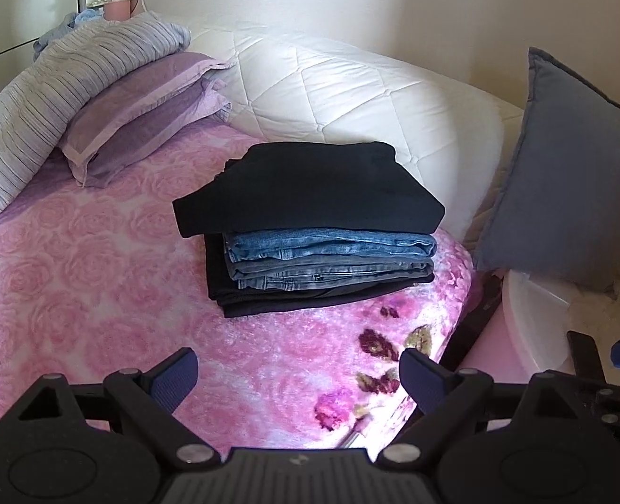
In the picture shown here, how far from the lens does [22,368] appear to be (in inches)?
15.43

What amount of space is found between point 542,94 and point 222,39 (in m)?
0.879

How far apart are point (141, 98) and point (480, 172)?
2.627 ft

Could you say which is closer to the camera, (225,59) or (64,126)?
(64,126)

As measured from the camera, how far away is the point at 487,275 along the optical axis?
75.4 cm

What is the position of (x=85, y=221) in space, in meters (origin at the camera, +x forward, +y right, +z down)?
(0.641, -0.476, -0.069)

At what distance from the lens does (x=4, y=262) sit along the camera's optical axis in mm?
525

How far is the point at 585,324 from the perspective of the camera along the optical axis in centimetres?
57.2

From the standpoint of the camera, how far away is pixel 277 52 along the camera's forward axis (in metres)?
0.841

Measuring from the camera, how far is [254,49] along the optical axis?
869 millimetres

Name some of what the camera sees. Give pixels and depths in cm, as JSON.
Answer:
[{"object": "white quilted bolster", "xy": [353, 102], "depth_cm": 75.1}, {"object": "black garment", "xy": [306, 192], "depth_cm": 49.8}, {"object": "bed", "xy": [46, 296], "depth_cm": 49.3}]

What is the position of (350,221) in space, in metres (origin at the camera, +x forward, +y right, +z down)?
(0.508, 0.058, -0.044)

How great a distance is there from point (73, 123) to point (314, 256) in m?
0.693

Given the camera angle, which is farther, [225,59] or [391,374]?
[225,59]

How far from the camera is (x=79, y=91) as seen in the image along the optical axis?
662 millimetres

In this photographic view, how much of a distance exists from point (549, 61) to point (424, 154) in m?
0.340

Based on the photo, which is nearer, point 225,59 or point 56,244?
point 56,244

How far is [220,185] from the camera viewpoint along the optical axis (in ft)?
1.569
